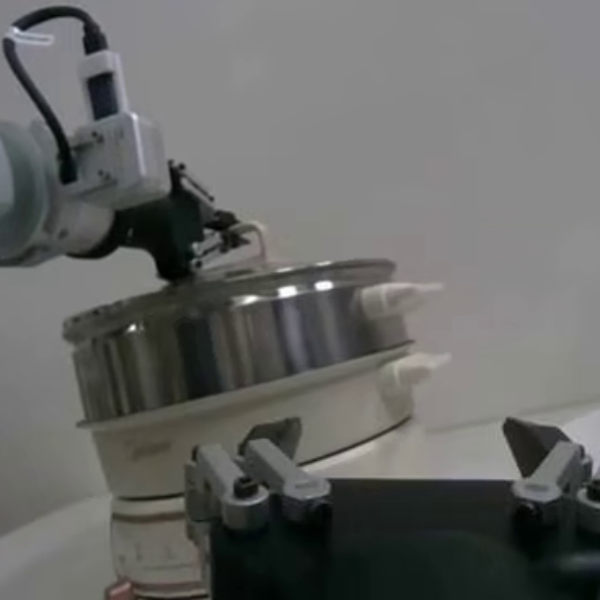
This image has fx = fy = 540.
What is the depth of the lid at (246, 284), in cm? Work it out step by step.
Actual span ≈ 24.5 cm
Edges: (66, 320), (378, 259)
Span in the image = sqrt((378 - 66)^2 + (320 - 259)^2) = 318 px
Distance from the camera = focal length * actual span / span in the image = 540 * 24.5 / 318 = 41.6 cm
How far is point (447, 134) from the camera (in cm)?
77.6
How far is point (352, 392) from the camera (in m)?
0.417
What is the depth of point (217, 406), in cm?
36.3
